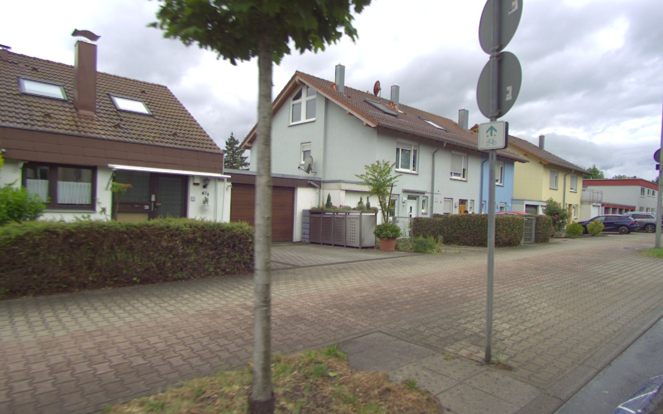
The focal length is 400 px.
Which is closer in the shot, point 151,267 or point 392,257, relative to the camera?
point 151,267

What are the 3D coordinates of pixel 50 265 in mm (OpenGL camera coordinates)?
(-4028, -800, -5497)

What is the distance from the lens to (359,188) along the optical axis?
1682cm

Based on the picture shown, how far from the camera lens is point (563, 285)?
781 centimetres

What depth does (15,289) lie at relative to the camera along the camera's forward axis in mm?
5185

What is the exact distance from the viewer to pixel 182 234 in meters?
6.78

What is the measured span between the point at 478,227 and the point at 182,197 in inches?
418

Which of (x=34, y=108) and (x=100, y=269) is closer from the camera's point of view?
(x=100, y=269)

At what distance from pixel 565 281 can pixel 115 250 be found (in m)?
8.42

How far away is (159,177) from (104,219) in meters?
6.37

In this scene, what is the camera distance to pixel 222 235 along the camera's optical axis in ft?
23.9

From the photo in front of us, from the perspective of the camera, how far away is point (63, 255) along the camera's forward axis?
5654mm

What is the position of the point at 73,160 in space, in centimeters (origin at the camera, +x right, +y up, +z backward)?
(-690, 118, -1029)

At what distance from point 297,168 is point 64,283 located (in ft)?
58.4

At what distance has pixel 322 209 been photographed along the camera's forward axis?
48.6ft

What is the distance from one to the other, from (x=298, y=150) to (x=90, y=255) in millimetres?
17510

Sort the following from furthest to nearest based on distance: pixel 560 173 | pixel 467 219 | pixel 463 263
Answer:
pixel 560 173
pixel 467 219
pixel 463 263

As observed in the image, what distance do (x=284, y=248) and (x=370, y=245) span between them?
10.0 feet

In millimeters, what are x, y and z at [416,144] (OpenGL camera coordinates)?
(4468, 3173, -21118)

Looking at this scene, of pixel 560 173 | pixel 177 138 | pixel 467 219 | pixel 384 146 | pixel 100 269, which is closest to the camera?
pixel 100 269

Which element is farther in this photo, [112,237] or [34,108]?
[34,108]

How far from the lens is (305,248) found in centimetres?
1290

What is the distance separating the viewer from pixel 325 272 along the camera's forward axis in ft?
26.1
